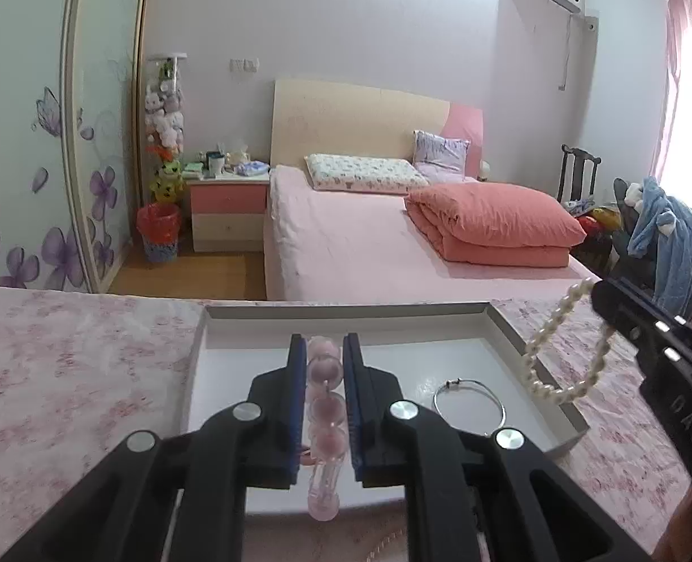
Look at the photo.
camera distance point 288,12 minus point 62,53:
0.86 meters.
